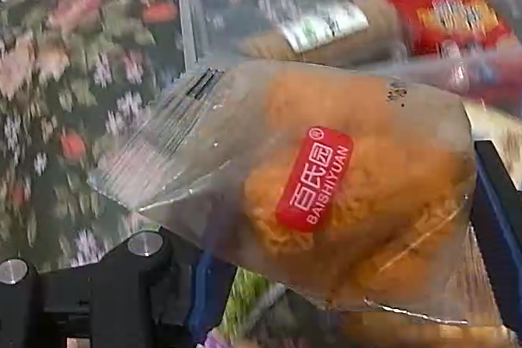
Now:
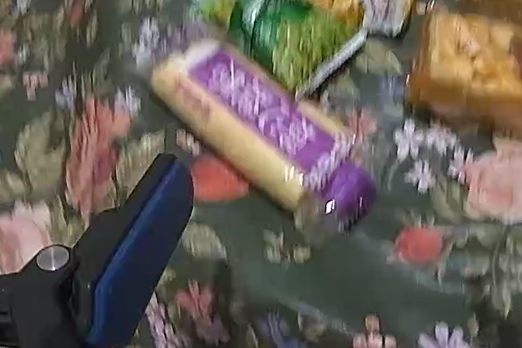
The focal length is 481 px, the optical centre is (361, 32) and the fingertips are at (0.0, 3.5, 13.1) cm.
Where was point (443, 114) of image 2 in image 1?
[380, 345]
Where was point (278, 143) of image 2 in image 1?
out of view
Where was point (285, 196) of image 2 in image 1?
out of view
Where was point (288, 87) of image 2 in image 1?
[223, 333]
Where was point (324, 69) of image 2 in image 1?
[258, 306]
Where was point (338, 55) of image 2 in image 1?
[273, 290]
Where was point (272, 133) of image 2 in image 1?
out of view
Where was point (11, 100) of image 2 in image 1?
out of view
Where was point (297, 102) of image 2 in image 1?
[233, 345]
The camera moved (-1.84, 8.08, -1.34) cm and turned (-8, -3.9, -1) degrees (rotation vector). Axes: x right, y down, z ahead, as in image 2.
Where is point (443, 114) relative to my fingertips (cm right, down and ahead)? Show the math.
Match in image 1: (380, 345)
Lens distortion: too large to triangulate
Depth by eye ≈ 21.7 cm
Right of the camera = (x - centre x) × depth / focal length = (443 - 361) × 21.7 / 481 = 3.7 cm
Down from the camera = (y - centre y) × depth / focal length = (114 - 32) × 21.7 / 481 = 3.7 cm
Offset = (right, down, depth) - fingertips = (3.7, 3.7, 21.7) - (0.0, 3.5, 13.1) = (3.7, 0.2, 8.6) cm
Between the fingers? no
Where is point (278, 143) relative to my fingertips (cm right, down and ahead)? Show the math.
Match in image 1: out of view, so can't triangulate
Depth by eye ≈ 19.1 cm
Right of the camera ≈ -3.4 cm
Down from the camera ≈ 4.6 cm
Offset = (right, down, depth) - fingertips = (-3.4, 4.6, 19.1) - (0.0, 3.5, 13.1) = (-3.4, 1.1, 6.0) cm
Between the fingers? no
